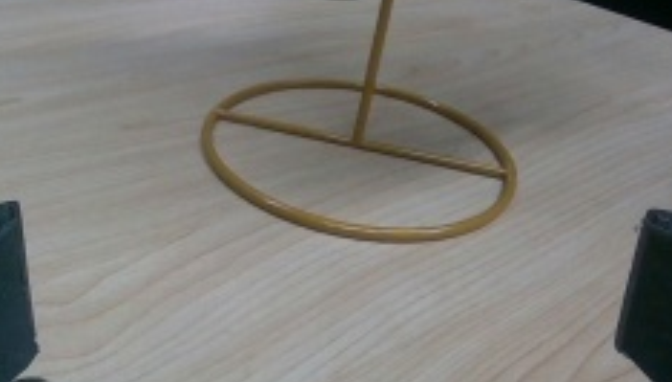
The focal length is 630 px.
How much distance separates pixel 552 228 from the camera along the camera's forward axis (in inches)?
11.54

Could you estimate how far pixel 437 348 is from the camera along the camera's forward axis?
8.51 inches

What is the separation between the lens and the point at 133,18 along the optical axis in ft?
1.474

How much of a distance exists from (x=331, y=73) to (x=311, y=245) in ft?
0.616

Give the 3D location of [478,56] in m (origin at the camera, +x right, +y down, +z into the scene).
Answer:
(0.104, -0.100, 0.482)

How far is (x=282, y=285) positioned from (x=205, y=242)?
3.8cm

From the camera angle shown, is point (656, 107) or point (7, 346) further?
point (656, 107)

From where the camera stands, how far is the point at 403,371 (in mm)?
205

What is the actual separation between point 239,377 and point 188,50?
0.916 feet

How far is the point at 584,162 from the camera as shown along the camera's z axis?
35.8 cm

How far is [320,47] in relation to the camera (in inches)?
17.79

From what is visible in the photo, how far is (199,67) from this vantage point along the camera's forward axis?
1.286 feet

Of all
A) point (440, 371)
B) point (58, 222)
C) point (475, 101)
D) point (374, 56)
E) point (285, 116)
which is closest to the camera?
point (440, 371)

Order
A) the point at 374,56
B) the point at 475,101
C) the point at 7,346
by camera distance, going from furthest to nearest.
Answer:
the point at 475,101, the point at 374,56, the point at 7,346

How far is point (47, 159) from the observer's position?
27.7cm

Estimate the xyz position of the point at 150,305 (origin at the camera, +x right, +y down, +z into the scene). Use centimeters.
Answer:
(-6.5, 4.0, 21.0)

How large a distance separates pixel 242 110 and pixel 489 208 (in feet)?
0.466

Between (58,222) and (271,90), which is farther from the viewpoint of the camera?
(271,90)

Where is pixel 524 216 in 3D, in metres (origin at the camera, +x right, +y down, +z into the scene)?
(0.086, 0.012, 0.299)

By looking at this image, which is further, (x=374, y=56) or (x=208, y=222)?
(x=374, y=56)

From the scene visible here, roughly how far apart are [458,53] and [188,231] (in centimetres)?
30.4

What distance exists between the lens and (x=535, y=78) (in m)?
0.459

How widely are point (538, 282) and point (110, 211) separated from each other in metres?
0.176
